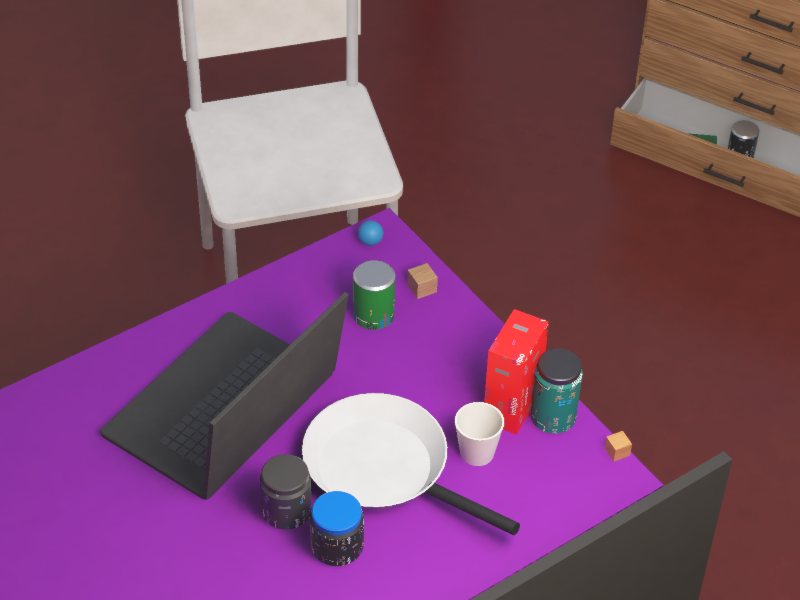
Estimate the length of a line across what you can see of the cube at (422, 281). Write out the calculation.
Real size: about 5.6 cm
Edges: (417, 266), (427, 295)
Size in pixels = sqrt((427 - 417)^2 + (295 - 266)^2) = 31 px
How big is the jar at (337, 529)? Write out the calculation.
Real size: about 11.8 cm
Edges: (337, 491), (337, 565)
Size in pixels = 565 - 491 = 74 px
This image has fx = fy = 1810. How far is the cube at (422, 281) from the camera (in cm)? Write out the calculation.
Distance from the camera = focal length * real size / size in pixels = 1810 * 5.6 / 31 = 327.0 cm
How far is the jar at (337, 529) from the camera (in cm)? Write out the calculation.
Distance from the camera = focal length * real size / size in pixels = 1810 * 11.8 / 74 = 288.6 cm
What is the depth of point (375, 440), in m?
3.056
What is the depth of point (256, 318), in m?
3.249
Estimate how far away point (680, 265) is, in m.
4.600
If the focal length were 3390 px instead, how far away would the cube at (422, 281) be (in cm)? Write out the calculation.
Distance from the camera = focal length * real size / size in pixels = 3390 * 5.6 / 31 = 612.4 cm
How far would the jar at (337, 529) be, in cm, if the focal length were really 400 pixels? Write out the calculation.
Distance from the camera = focal length * real size / size in pixels = 400 * 11.8 / 74 = 63.8 cm
